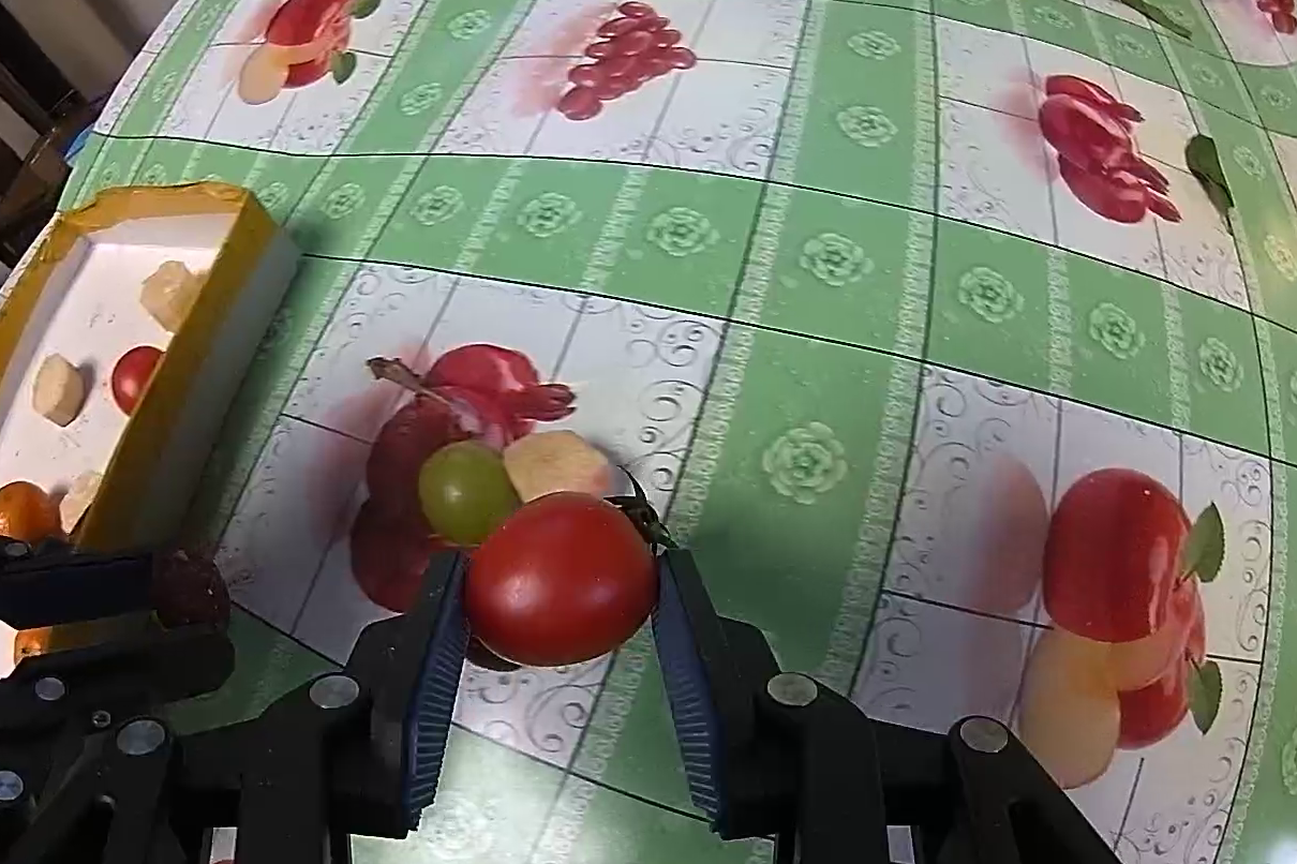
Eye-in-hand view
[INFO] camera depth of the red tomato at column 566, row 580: 4.1 inches
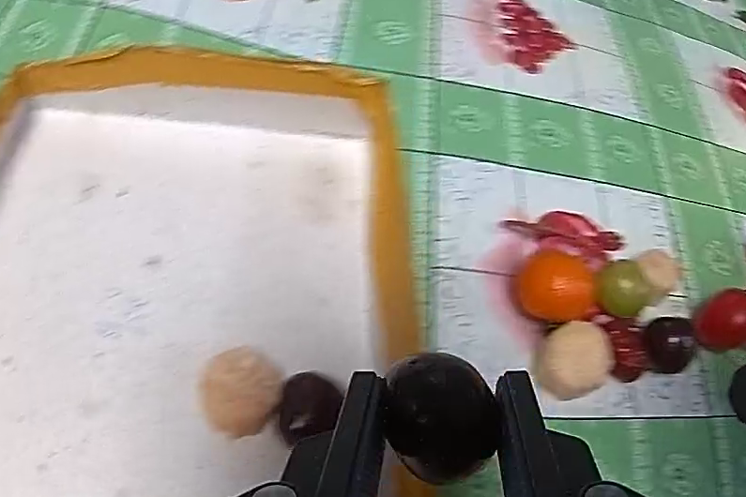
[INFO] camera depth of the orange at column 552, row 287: 9.3 inches
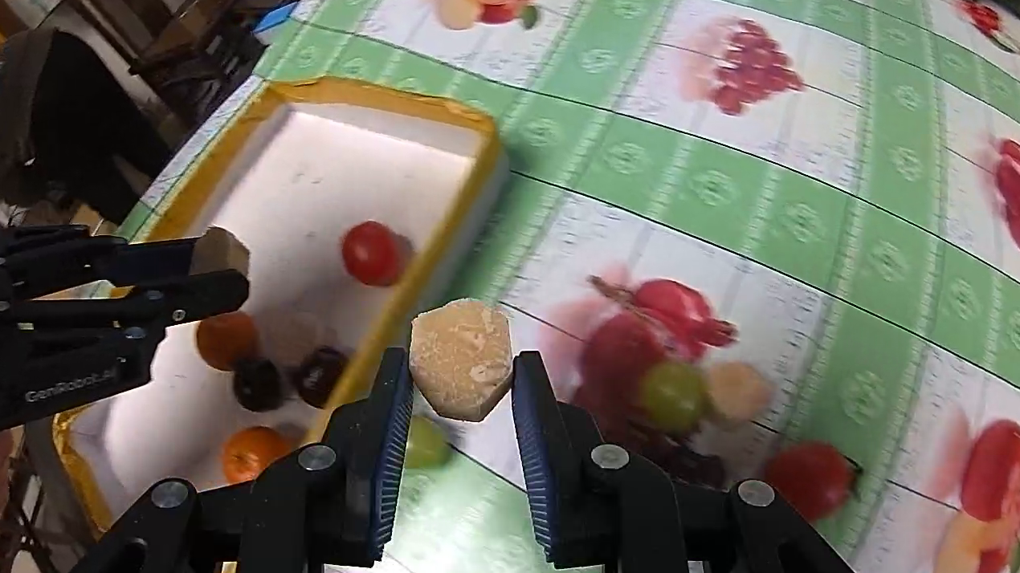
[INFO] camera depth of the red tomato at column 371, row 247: 9.2 inches
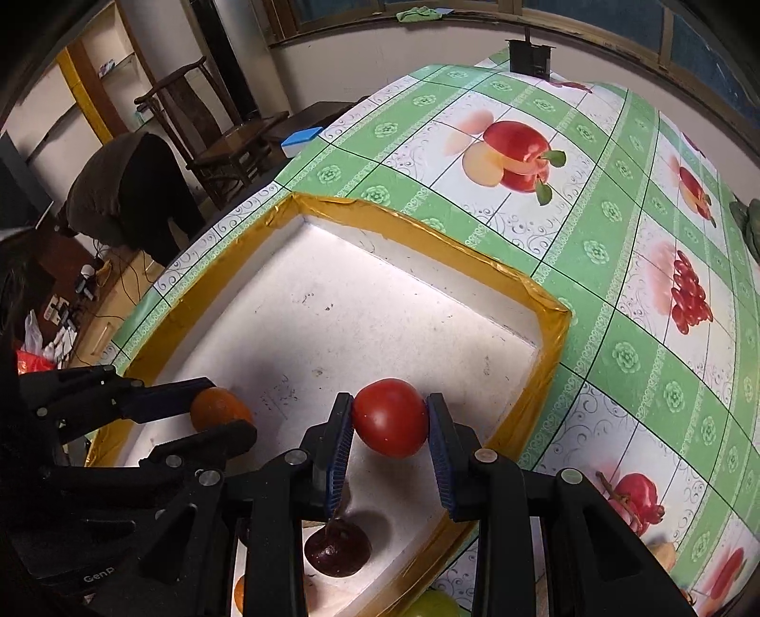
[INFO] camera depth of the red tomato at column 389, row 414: 4.1 inches
